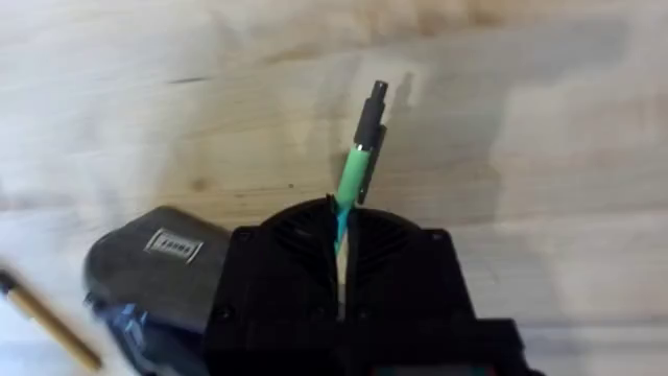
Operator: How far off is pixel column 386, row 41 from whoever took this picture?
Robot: 11.0 in
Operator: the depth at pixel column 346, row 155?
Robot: 11.9 in
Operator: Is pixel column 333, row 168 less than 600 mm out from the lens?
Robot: yes
